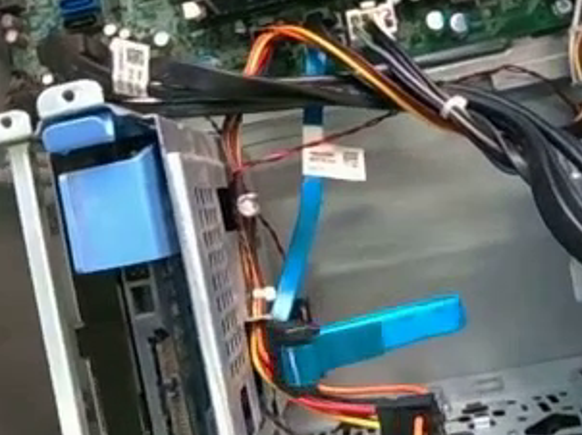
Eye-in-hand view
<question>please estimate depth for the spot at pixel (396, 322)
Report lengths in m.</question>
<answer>Approximately 0.223 meters.</answer>
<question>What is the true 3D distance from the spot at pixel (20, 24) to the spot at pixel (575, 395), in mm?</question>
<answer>284 millimeters</answer>
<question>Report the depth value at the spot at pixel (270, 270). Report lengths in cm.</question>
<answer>It's roughly 30.1 centimeters from the lens.</answer>
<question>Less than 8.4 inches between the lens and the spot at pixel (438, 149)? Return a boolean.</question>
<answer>False</answer>
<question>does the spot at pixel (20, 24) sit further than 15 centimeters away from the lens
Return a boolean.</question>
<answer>True</answer>
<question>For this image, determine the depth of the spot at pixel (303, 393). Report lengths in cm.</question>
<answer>The camera is 22.4 centimeters from the spot at pixel (303, 393).</answer>
